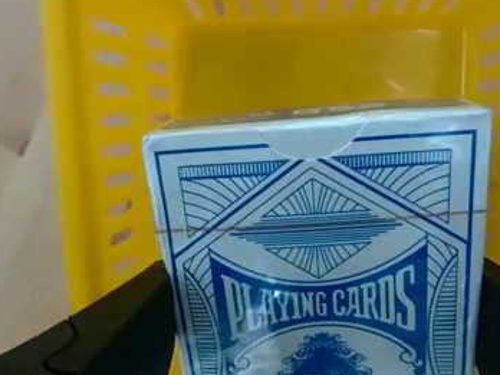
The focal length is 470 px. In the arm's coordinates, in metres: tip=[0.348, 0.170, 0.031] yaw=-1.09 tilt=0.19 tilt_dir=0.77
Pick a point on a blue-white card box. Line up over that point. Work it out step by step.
Blue-white card box: at (321, 200)
Spot straight below the gripper: (315, 278)
Offset right in the picture ≈ 0.000 m
Offset up in the picture ≈ 0.022 m
Picture right, in the arm's axes = (cos(yaw), sin(yaw)) = (cos(-1.09), sin(-1.09)) = (0.462, -0.887)
Picture up, in the arm's axes = (-sin(yaw), cos(yaw)) = (0.887, 0.462)
Move = offset right · picture right + offset up · picture up = 0.000 · (0.462, -0.887) + 0.022 · (0.887, 0.462) = (0.020, 0.010) m
Target = tip + move = (0.348, 0.170) + (0.020, 0.010) = (0.368, 0.180) m
Distance to move = √(0.020² + 0.010²) = 0.022 m
Already lined up (within 0.02 m)? 0.022 ≥ 0.02, so no
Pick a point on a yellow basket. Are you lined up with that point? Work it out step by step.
Yellow basket: at (206, 25)
Spot straight below the gripper: (315, 278)
Offset right in the picture ≈ -0.032 m
Offset up in the picture ≈ 0.065 m
Picture right, in the arm's axes = (cos(yaw), sin(yaw)) = (cos(-1.09), sin(-1.09)) = (0.462, -0.887)
Picture up, in the arm's axes = (-sin(yaw), cos(yaw)) = (0.887, 0.462)
Move = offset right · picture right + offset up · picture up = -0.032 · (0.462, -0.887) + 0.065 · (0.887, 0.462) = (0.043, 0.058) m
Target = tip + move = (0.348, 0.170) + (0.043, 0.058) = (0.391, 0.228) m
Distance to move = √(0.043² + 0.058²) = 0.072 m
Lined up (within 0.02 m)? 0.072 ≥ 0.02, so no
